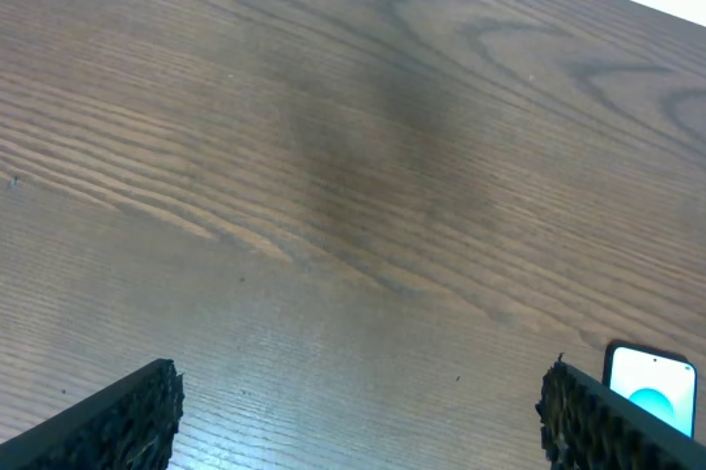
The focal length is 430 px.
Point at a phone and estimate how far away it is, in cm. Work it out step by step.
Pixel: (647, 374)
Edges: (607, 348), (695, 402)
Apparent span = √((695 - 607)² + (402 - 348)²) = 103 px
Actual span ≈ 8.1 cm
Depth = focal length × actual span / apparent span = 430 × 8.1 / 103 = 33.8 cm
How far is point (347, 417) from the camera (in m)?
0.313
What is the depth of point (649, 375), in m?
0.340
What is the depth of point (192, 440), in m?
0.298
